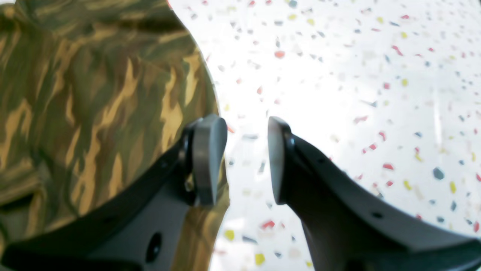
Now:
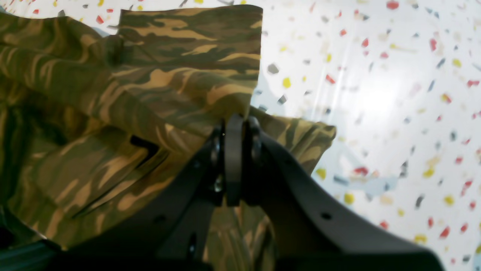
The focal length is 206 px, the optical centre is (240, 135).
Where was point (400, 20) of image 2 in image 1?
[288, 68]
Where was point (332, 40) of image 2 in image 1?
[230, 89]
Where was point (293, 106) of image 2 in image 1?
hidden
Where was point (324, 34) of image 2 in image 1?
[222, 83]
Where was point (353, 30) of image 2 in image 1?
[248, 79]
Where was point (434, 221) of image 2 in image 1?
hidden
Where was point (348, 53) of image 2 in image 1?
[245, 102]
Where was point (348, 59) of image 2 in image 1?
[246, 108]
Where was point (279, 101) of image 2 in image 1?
hidden
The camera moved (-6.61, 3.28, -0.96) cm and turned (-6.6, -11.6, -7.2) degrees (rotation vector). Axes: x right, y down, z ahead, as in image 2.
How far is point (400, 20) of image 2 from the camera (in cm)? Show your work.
Same point in image 1: (288, 68)
Lens distortion: small
Corrected for the turn = (288, 68) rotated by (6.6, 11.6, 7.2) degrees = (349, 44)
Parallax in x = 349 - 400 = -51 px
Pixels from centre = 349 - 240 = 109 px
Depth = (focal length * move right - pixels from centre * move ahead) / parallax = (206 * (-6.61) - 109 * (-0.96)) / (-51) = (-1361.66 - (-104.64)) / (-51) = -1257.02 / (-51) = 24.6 cm
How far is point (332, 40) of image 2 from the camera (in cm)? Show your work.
Same point in image 1: (230, 89)
Lens distortion: small
Corrected for the turn = (230, 89) rotated by (6.6, 11.6, 7.2) degrees = (280, 64)
Parallax in x = 280 - 332 = -52 px
Pixels from centre = 280 - 240 = 40 px
Depth = (focal length * move right - pixels from centre * move ahead) / parallax = (206 * (-6.61) - 40 * (-0.96)) / (-52) = (-1361.66 - (-38.4)) / (-52) = -1323.26 / (-52) = 25.4 cm
